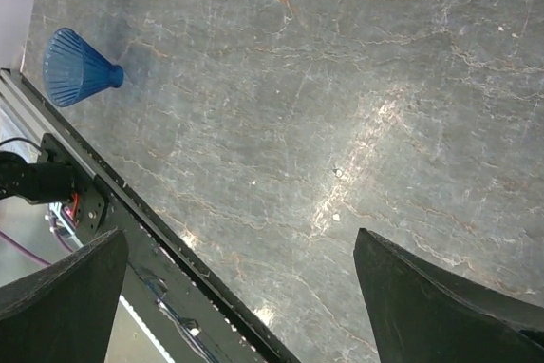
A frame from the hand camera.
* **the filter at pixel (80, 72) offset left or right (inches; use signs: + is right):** -8
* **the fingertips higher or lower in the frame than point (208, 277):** higher
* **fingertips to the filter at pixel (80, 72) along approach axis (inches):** 13
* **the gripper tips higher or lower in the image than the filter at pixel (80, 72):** lower
